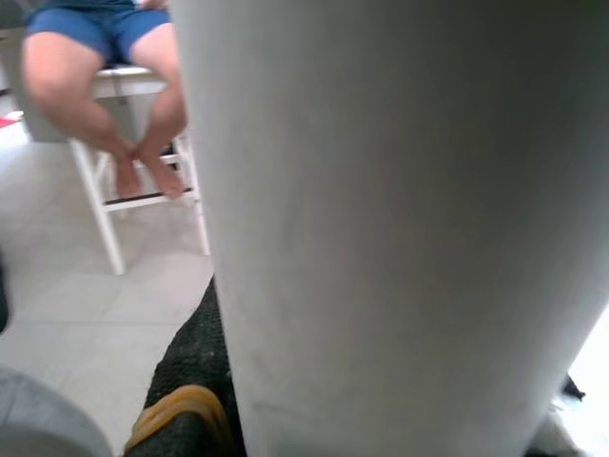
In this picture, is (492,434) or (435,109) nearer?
(435,109)

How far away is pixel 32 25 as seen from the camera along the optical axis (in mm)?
850

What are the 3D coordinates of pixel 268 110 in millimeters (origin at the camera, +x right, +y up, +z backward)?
(-4, 13, -45)

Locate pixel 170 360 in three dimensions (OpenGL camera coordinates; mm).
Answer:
(-25, -25, -69)

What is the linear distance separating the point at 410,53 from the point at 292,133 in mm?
16

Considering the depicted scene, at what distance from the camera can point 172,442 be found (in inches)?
2.32

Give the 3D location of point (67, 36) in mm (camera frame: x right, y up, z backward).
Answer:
(-531, 414, -845)

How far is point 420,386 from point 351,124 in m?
0.042

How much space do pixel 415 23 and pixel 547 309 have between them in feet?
0.140

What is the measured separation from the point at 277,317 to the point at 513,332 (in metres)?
0.035

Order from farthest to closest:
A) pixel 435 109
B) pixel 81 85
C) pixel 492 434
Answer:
1. pixel 81 85
2. pixel 492 434
3. pixel 435 109

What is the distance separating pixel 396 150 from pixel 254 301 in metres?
0.032

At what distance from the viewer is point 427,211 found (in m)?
0.048

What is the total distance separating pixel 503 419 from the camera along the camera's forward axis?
0.206 feet

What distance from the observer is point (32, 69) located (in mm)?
828

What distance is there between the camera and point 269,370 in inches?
2.54

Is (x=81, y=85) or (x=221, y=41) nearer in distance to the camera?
(x=221, y=41)

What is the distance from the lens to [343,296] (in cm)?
5.6

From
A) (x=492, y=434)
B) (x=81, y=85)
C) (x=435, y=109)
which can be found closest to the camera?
(x=435, y=109)

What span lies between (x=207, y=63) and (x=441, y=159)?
0.032m

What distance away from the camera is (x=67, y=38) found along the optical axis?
844mm

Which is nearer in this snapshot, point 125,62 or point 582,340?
point 582,340

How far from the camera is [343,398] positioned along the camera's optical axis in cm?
6.4
